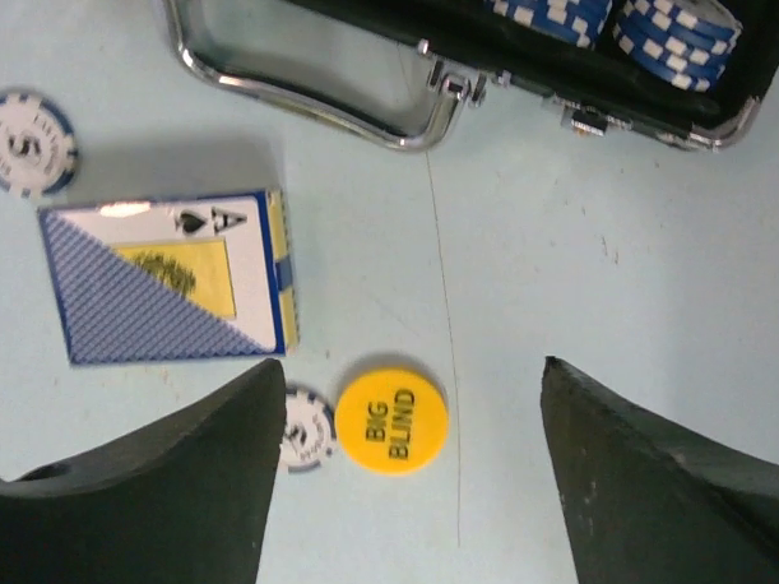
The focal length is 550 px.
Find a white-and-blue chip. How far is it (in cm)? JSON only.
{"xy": [26, 139], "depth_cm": 22.0}
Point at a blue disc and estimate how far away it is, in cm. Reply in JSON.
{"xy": [671, 31], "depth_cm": 16.9}
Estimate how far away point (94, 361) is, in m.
0.221
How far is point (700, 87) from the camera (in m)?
0.175
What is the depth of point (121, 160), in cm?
22.2
